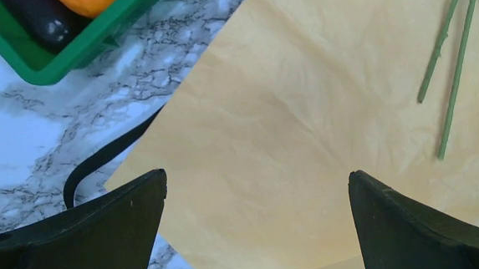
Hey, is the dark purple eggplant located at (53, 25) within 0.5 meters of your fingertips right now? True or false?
True.
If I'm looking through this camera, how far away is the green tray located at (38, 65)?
0.267 meters.
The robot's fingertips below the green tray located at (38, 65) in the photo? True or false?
True.
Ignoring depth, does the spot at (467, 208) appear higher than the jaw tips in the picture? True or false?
False.
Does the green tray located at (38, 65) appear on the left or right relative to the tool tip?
Left.
